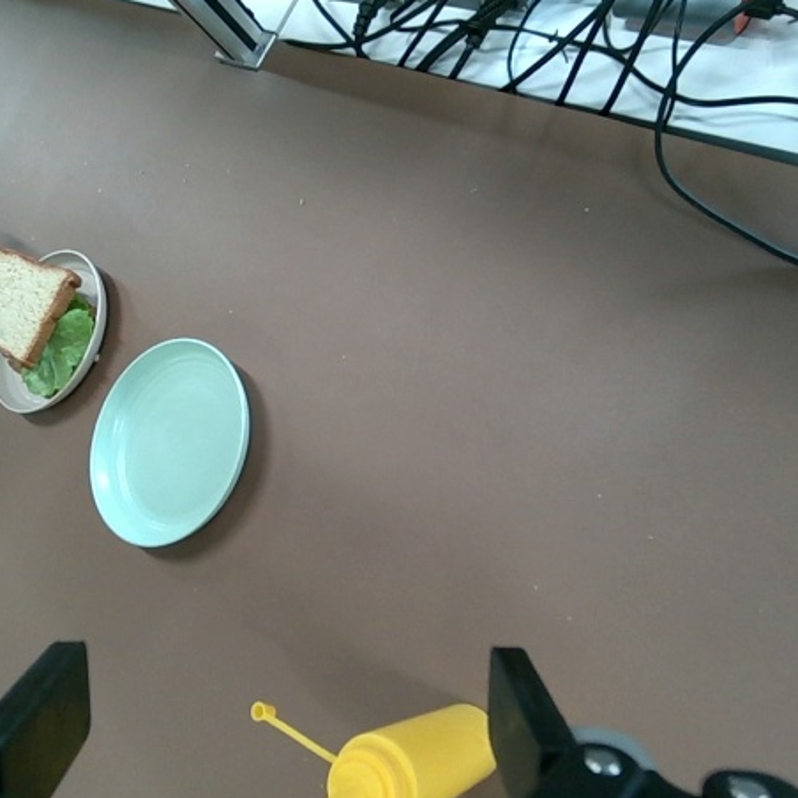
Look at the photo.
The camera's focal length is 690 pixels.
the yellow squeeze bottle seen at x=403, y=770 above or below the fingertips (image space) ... below
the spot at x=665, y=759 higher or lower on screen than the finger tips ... lower
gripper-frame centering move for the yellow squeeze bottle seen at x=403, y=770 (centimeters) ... right: 4.3 / down: 13.6
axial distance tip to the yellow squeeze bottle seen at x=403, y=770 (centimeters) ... 15.7
